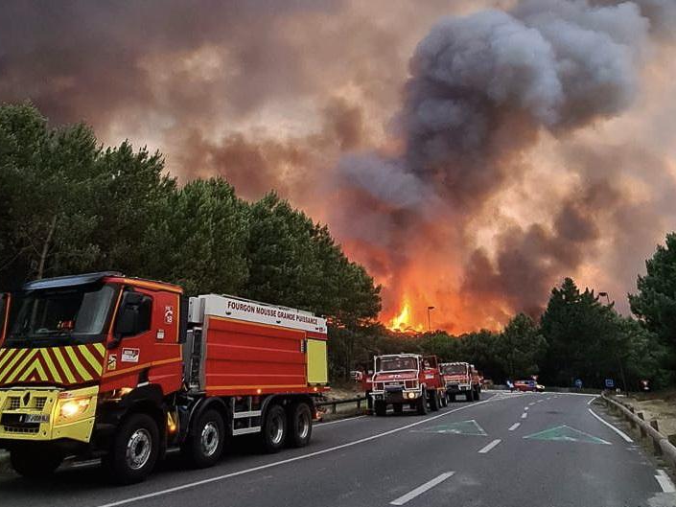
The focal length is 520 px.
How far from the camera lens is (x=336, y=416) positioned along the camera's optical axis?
23.6 metres

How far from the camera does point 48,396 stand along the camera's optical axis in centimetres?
789

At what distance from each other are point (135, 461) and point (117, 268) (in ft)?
55.4

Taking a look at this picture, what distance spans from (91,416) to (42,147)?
58.4 ft

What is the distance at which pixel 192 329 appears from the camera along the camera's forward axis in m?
10.8

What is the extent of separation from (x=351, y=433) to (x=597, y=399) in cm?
3311

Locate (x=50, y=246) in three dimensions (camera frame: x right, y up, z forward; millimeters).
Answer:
(-12777, 295, 23226)

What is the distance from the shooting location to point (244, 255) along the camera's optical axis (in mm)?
34136

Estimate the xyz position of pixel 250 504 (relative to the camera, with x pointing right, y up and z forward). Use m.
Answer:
(-1.21, -3.49, 7.25)

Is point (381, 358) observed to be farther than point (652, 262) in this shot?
No

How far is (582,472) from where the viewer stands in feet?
32.5

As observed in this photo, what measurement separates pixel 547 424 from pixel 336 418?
8.74 metres

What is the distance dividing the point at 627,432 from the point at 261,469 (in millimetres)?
13079

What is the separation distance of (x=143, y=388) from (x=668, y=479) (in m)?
9.33

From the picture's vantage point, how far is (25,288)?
359 inches

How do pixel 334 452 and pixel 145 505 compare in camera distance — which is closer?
pixel 145 505

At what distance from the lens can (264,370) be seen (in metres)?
12.5

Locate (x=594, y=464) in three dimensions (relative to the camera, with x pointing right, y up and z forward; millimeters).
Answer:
(5313, -4364, 10795)

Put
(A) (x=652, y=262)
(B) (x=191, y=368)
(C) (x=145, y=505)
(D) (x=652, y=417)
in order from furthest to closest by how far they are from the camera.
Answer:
(A) (x=652, y=262)
(D) (x=652, y=417)
(B) (x=191, y=368)
(C) (x=145, y=505)

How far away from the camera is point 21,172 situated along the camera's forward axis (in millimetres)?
19678

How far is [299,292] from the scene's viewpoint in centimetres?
3485

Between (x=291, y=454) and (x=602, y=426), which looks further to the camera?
(x=602, y=426)

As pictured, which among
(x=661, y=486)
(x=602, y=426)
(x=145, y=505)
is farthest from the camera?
(x=602, y=426)
